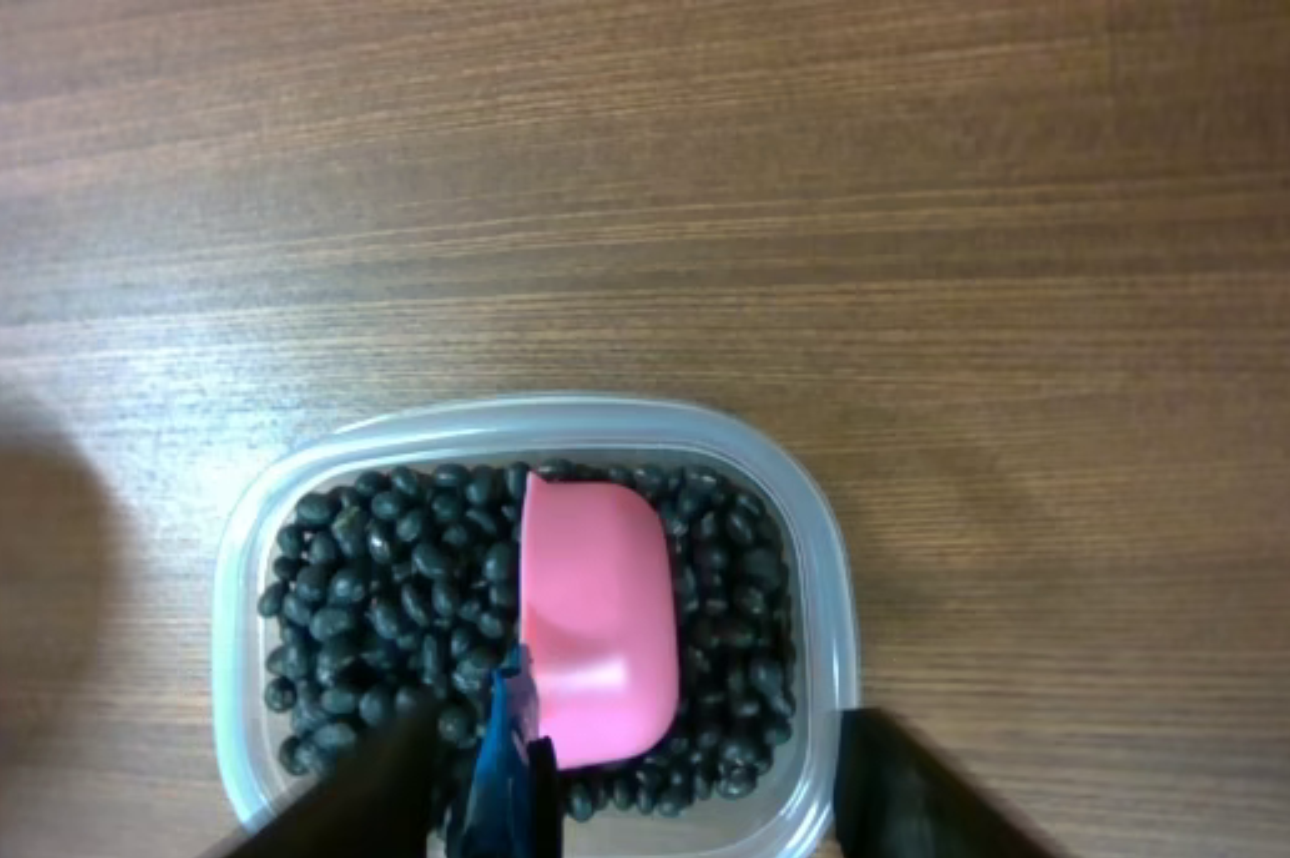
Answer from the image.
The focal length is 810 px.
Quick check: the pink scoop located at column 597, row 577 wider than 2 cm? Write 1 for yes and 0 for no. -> 1
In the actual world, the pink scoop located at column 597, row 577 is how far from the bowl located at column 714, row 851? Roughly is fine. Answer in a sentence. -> The real-world distance between the pink scoop located at column 597, row 577 and the bowl located at column 714, row 851 is approximately 7 cm.
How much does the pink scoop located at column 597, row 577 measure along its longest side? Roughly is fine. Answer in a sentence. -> The true length of the pink scoop located at column 597, row 577, not its pixel size, is 7 cm.
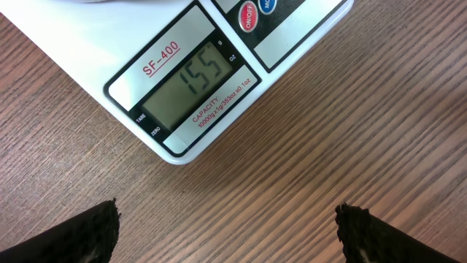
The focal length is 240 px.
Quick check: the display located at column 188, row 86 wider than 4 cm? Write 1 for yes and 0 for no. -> 0
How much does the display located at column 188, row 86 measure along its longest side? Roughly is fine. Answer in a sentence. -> The true length of the display located at column 188, row 86, not its pixel size, is 5 cm.
